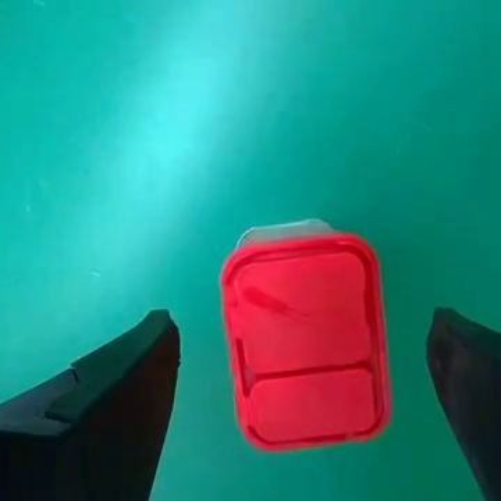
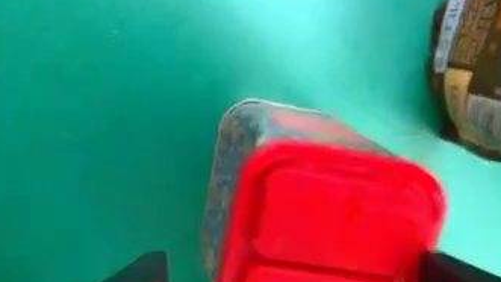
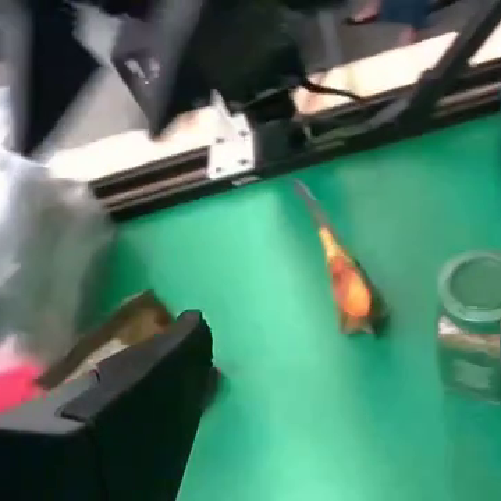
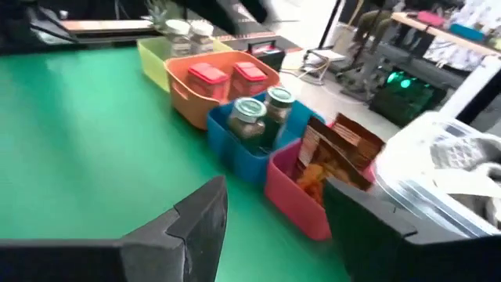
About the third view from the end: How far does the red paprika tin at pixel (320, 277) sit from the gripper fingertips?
0.9 centimeters
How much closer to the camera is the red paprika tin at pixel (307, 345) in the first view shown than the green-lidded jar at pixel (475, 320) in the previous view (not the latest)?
4.1 centimeters
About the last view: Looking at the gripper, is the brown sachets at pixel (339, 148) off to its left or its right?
right
